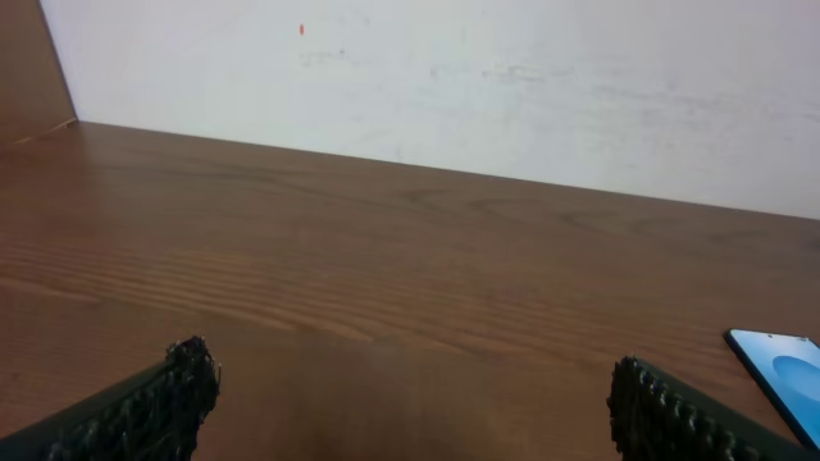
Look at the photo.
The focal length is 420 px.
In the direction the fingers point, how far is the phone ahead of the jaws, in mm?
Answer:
188 millimeters
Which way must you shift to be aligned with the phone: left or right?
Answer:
right
